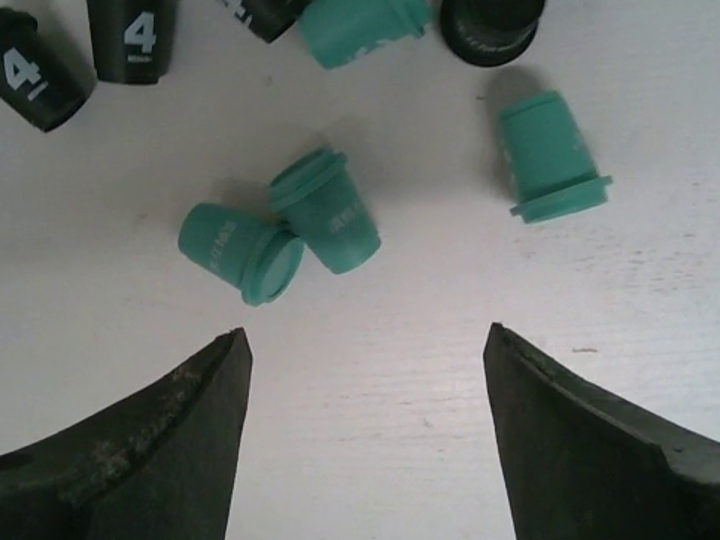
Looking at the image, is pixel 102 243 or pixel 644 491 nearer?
pixel 644 491

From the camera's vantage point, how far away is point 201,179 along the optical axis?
0.249 m

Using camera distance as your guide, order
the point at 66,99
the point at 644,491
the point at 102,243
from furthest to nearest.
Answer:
the point at 102,243 > the point at 66,99 > the point at 644,491

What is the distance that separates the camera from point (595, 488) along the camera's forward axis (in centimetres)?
9.3

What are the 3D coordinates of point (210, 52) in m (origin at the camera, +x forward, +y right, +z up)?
(0.237, -0.062, 0.090)

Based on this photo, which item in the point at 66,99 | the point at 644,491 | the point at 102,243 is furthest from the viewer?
the point at 102,243

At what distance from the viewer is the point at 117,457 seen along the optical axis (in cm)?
7.9

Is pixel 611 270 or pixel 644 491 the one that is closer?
pixel 644 491

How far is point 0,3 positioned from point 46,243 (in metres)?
0.107

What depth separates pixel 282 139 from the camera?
242 millimetres

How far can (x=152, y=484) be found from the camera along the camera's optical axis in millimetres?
86

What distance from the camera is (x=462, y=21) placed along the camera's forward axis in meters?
0.198

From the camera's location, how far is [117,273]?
0.263m

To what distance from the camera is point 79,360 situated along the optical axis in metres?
0.275

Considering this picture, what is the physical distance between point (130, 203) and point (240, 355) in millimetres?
145

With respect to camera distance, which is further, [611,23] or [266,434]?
[266,434]

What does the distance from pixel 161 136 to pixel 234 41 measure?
5.1cm

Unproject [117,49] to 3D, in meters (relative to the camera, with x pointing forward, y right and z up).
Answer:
(0.215, -0.093, 0.084)

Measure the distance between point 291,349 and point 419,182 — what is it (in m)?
0.093

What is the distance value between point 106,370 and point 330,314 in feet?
0.372

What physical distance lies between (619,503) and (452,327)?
0.166 meters

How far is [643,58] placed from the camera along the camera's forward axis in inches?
8.69

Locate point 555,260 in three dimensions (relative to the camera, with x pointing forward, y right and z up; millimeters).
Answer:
(240, 79, 4)
